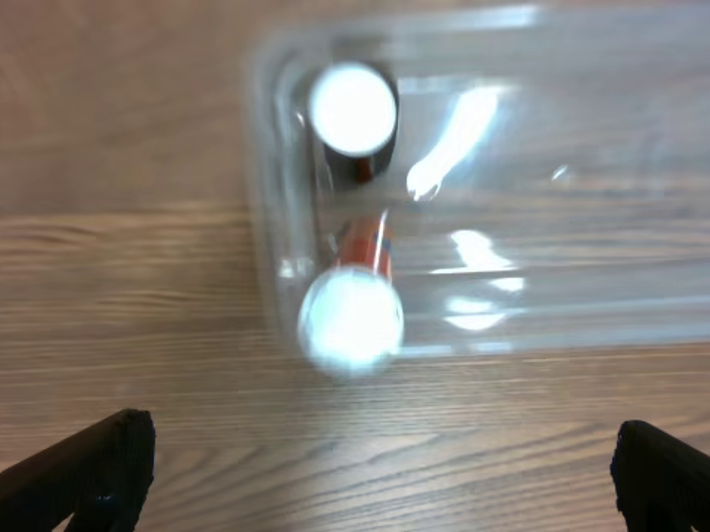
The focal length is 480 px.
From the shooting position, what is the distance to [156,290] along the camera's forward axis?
1.000 ft

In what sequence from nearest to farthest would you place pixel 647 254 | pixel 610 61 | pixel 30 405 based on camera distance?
pixel 610 61 < pixel 647 254 < pixel 30 405

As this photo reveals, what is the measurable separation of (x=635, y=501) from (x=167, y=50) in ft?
0.977

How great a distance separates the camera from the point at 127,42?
276 mm

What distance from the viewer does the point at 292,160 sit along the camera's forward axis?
28.6 cm

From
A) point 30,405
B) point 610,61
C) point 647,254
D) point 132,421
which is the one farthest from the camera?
point 30,405

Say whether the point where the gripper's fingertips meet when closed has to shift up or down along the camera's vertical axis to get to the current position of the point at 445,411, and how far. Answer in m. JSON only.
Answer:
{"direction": "down", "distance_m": 0.063}

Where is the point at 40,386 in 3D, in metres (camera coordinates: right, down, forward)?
(-0.203, 0.078, 0.320)

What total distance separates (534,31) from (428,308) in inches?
6.81

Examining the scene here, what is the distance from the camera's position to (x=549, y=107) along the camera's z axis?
0.275 m

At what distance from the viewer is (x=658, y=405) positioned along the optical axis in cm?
31.0

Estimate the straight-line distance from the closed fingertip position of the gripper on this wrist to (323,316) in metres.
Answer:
0.067

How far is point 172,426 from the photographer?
0.323 m

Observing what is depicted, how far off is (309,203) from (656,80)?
8.49 inches

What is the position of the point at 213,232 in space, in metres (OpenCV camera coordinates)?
(-0.085, -0.020, 0.296)

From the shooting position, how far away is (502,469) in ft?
1.059

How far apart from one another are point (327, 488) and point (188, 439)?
0.099 m

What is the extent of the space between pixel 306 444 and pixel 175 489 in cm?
9.7

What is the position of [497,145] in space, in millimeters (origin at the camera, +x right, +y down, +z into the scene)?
(85, -71, 280)

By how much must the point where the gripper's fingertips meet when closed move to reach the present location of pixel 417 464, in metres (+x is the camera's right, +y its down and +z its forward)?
(0.038, 0.101, 0.229)

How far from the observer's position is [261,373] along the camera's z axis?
0.314m

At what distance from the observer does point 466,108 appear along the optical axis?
10.89 inches

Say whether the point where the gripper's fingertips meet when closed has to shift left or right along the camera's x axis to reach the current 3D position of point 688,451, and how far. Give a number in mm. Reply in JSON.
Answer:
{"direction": "right", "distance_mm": 50}

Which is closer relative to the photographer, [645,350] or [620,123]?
[620,123]

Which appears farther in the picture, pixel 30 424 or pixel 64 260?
pixel 30 424

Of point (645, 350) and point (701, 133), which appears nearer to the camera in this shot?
point (701, 133)

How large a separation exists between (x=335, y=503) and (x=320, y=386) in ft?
0.288
